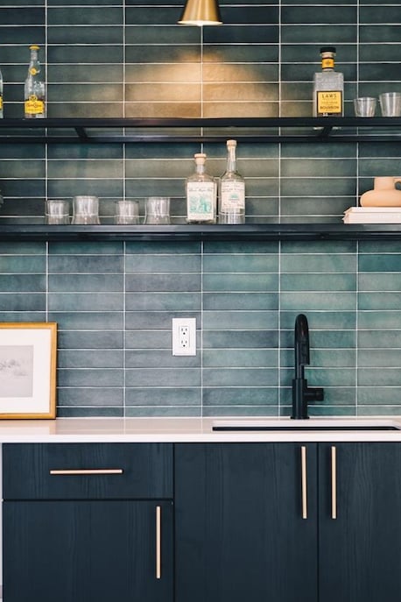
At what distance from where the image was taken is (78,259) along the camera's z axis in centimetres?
279

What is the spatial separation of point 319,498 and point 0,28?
1.91 m

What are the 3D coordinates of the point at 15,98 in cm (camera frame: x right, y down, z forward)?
(-64, -70, 282)

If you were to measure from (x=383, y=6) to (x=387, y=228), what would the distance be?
0.84 metres

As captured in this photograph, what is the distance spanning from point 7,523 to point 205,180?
3.95 ft

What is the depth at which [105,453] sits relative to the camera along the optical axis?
220cm

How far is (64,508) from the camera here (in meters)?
2.19

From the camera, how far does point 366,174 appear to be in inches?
110

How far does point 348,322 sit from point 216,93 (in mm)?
910

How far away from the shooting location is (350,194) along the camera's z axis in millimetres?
2799

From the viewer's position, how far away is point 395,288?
2776mm

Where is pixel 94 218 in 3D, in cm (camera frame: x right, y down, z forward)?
(-35, -27, 263)

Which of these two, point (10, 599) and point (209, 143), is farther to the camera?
point (209, 143)

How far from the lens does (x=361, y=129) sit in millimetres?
2782

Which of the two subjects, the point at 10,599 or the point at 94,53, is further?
the point at 94,53

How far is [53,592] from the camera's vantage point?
2.17m

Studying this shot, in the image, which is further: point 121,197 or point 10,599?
point 121,197

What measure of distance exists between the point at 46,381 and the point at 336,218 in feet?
3.73

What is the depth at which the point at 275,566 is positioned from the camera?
2.18 meters

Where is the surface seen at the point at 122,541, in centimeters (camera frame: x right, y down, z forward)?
(-22, 66, 218)

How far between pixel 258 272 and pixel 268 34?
2.68ft
